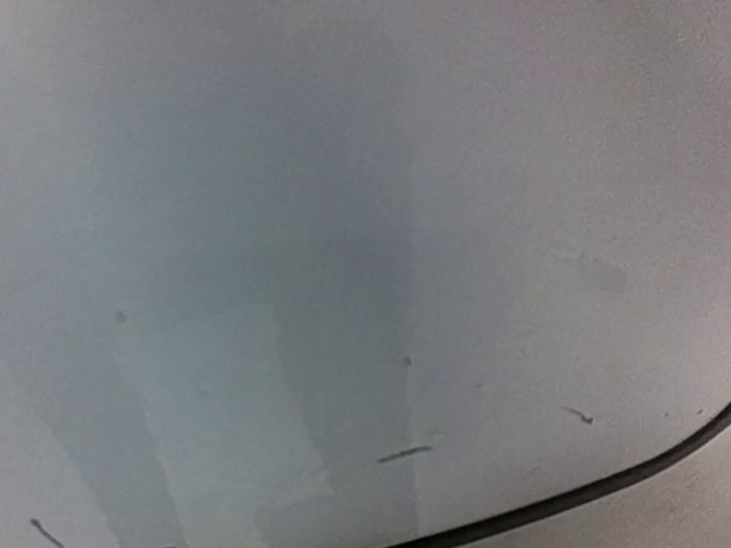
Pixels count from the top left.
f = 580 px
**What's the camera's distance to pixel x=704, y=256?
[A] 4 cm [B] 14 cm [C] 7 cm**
[C]

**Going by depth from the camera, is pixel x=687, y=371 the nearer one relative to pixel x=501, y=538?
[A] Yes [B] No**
[A]

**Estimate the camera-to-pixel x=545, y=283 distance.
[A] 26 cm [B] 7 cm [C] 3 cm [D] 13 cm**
[B]

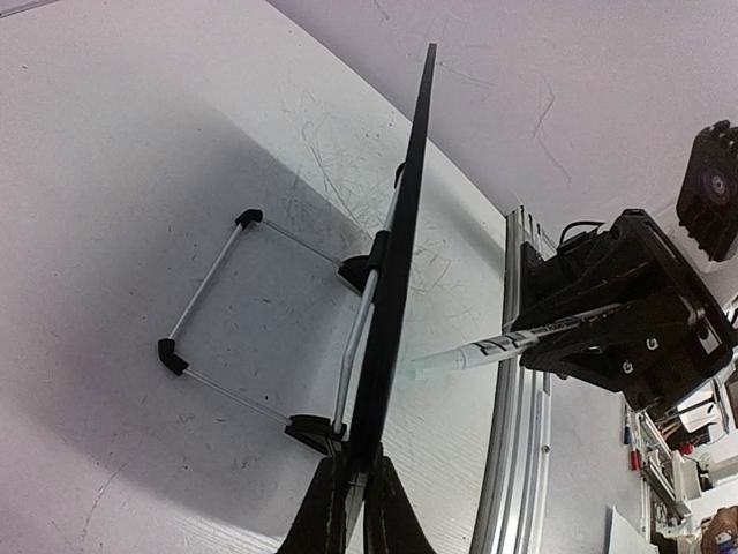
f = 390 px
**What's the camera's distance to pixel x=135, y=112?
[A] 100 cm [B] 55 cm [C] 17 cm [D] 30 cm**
[D]

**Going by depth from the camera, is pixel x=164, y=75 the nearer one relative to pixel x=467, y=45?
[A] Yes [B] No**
[A]

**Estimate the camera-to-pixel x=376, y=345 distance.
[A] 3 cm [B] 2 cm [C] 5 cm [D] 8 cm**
[D]

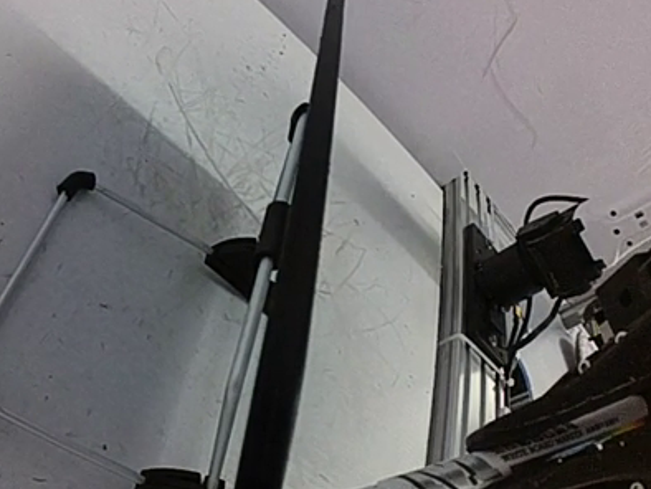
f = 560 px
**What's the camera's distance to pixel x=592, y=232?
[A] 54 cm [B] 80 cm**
[A]

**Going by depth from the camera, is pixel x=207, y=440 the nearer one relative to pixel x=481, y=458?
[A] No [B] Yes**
[A]

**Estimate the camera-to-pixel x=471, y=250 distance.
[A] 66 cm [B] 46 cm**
[A]

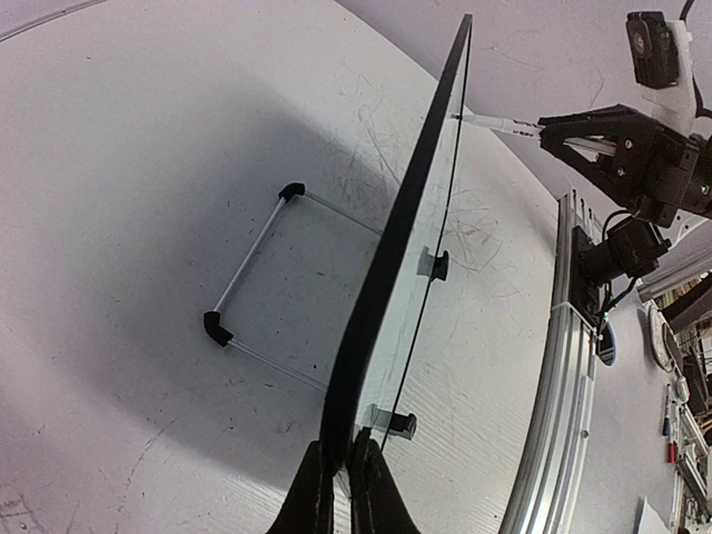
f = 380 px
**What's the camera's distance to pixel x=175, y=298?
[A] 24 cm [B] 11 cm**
[A]

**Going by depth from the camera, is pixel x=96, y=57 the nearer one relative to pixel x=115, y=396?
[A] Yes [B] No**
[B]

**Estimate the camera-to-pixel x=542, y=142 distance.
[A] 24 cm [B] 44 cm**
[A]

